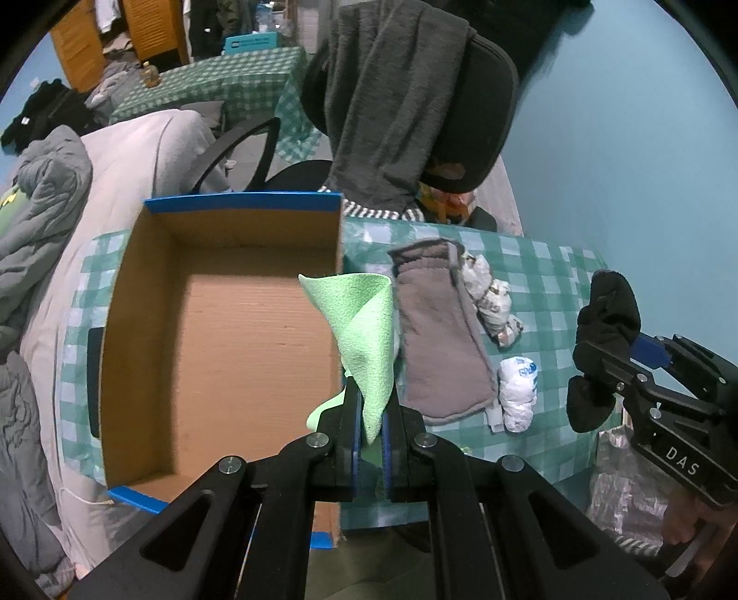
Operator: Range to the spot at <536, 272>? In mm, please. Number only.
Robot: 387
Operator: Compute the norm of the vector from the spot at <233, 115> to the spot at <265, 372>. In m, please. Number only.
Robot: 1.471
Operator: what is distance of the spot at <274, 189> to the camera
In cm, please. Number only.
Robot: 62.0
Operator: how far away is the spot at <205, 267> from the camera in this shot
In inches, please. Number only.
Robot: 12.5
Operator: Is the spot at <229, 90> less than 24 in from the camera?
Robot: Nope.
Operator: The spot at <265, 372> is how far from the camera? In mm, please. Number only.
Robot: 297
